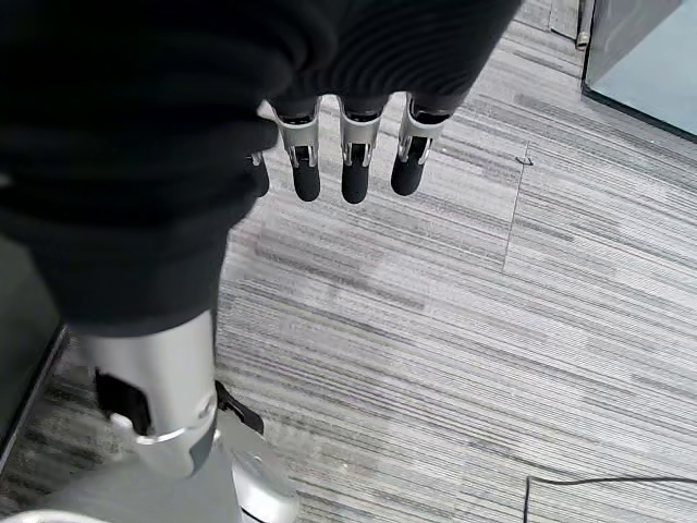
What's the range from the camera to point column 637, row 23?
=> Around 0.603 m.
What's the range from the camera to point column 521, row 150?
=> Around 0.682 m.
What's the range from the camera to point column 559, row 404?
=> Around 0.584 m.
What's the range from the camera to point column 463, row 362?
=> Around 0.584 m.
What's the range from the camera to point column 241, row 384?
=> Around 0.545 m.
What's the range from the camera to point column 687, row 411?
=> Around 0.603 m.
